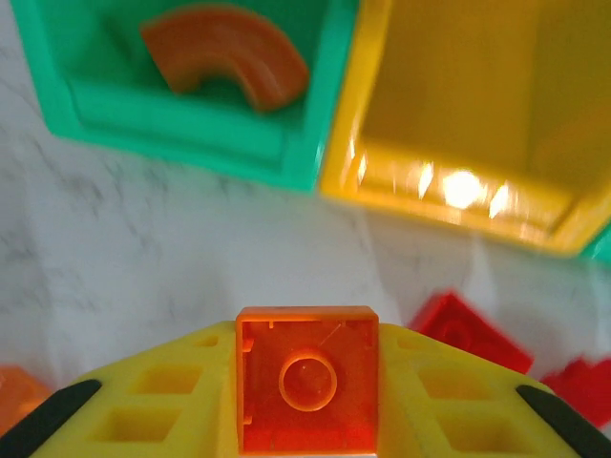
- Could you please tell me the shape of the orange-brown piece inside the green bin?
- A curved arch
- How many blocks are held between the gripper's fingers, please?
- One block
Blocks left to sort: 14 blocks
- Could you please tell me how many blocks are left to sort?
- There are 14 blocks left to sort.
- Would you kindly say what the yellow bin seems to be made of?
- The yellow bin seems to be made of shiny plastic.
- The bins at <449, 205> further away than the spot at <108, 173>?
- no
